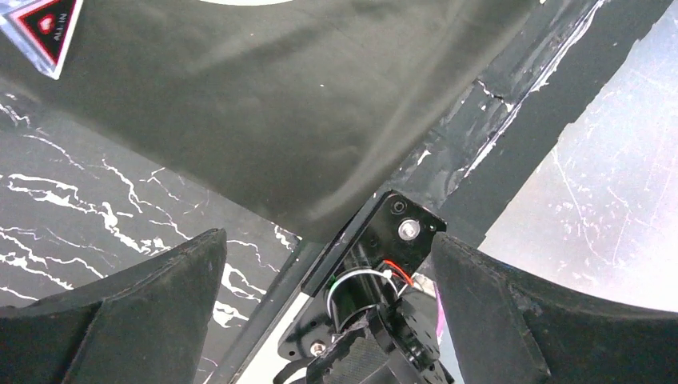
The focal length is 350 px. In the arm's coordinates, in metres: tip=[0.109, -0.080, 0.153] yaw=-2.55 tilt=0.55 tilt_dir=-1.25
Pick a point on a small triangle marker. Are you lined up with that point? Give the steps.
Small triangle marker: pixel (47, 28)
Going straight down, the gripper lands at: (301, 159)
Offset right in the picture ≈ -0.150 m
Offset up in the picture ≈ 0.091 m
Picture right, in the arm's axes = (cos(yaw), sin(yaw)) = (cos(-2.55), sin(-2.55)) = (-0.830, -0.558)
Picture up, in the arm's axes = (-sin(yaw), cos(yaw)) = (0.558, -0.830)
Move = offset right × picture right + offset up × picture up = -0.150 × (-0.830, -0.558) + 0.091 × (0.558, -0.830) = (0.175, 0.008) m
New position = tip + move = (0.109, -0.080) + (0.175, 0.008) = (0.284, -0.072) m
Length of the move = √(0.175² + 0.008²) = 0.175 m
Lined up (within 0.02 m)? 0.175 ≥ 0.02, so no
